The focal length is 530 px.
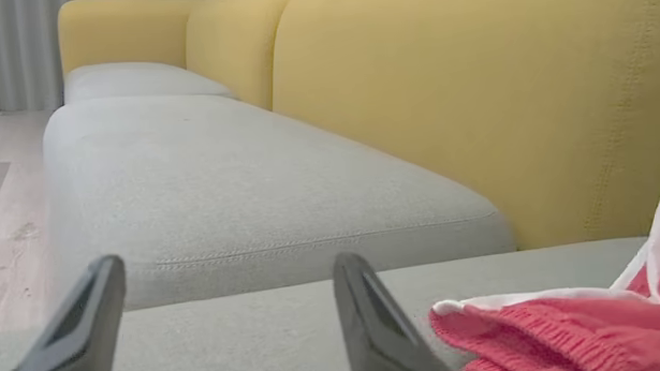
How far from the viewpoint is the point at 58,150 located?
37.75 inches

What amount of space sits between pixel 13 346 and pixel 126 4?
265.2 centimetres

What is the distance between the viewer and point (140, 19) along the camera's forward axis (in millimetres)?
2570

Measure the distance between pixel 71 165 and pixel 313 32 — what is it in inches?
29.92

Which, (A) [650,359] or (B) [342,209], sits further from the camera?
(B) [342,209]

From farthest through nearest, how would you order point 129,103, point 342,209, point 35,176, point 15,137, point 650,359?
point 15,137, point 35,176, point 129,103, point 342,209, point 650,359

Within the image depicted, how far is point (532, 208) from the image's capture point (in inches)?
30.61

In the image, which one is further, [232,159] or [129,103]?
[129,103]

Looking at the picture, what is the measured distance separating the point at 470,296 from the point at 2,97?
3481 millimetres

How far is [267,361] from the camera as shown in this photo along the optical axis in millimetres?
288

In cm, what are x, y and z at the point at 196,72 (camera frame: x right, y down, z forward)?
(-61.3, -52.6, 240.9)

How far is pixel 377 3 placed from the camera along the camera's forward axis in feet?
3.706

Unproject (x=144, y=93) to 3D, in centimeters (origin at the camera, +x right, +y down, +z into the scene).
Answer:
(-59.1, -29.7, 163.3)

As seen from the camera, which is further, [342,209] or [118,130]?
[118,130]

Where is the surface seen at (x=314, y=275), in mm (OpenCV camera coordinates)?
(-17, 99, 580)

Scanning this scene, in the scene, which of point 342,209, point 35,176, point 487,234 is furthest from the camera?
point 35,176

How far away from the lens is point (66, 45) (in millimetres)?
2523

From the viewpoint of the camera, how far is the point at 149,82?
6.180ft

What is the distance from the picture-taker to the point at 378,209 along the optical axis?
667mm

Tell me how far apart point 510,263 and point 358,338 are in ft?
1.418

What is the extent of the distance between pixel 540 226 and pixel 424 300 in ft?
1.454

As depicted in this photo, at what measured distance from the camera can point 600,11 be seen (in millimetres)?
705

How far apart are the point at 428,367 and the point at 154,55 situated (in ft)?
9.160
